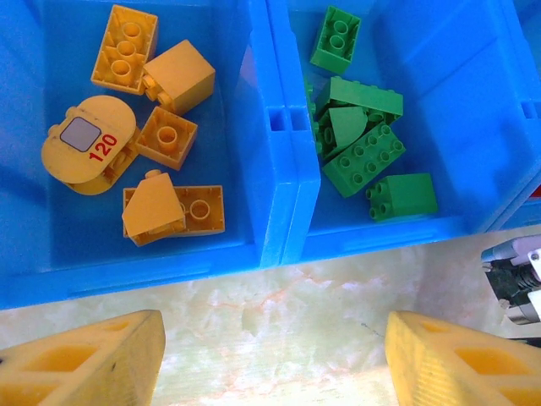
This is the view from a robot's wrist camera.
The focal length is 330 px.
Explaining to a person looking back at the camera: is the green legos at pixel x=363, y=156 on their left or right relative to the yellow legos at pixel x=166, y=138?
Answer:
Left
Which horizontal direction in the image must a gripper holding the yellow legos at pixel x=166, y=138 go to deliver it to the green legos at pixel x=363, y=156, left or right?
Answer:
Right
